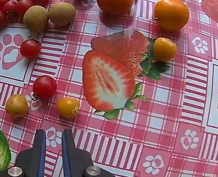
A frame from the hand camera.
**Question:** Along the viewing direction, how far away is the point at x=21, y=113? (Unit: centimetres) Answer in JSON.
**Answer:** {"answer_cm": 15.8}

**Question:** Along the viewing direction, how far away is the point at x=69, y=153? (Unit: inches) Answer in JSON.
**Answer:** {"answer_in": 3.7}

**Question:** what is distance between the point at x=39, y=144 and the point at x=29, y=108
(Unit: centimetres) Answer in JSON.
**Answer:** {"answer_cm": 8.6}

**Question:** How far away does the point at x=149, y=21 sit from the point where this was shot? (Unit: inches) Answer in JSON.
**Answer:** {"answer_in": 7.4}

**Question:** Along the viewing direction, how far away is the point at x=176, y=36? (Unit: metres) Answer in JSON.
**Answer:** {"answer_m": 0.184}

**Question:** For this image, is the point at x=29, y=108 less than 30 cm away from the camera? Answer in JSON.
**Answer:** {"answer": true}

